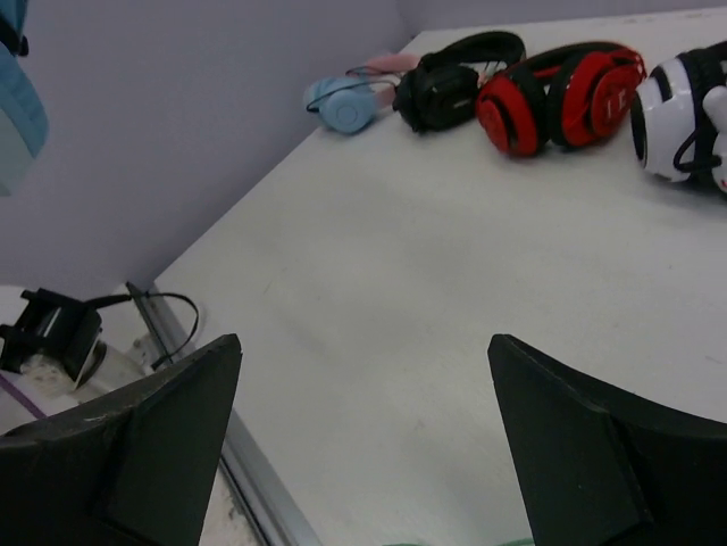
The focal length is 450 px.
**Is point x=280, y=288 further away from the camera than point x=704, y=183?**
yes

**Quick one: point x=88, y=265 nearer the lens than point x=532, y=378?**
no

**Compute the depth of point x=272, y=262 in camera coordinates.**
23.9 in

**Distance of point x=705, y=74 from the lens?**
12.5 in

**Let me check the distance from point x=280, y=288 to point x=704, y=183.**
17.4 in

**Distance from point x=272, y=262 to point x=532, y=378?**
20.6 in

**Find the real distance, not the image one, between point x=88, y=265 and point x=705, y=74.**
32.2 in

**Guess how far point x=624, y=110 is from the lens.**
17.1 in

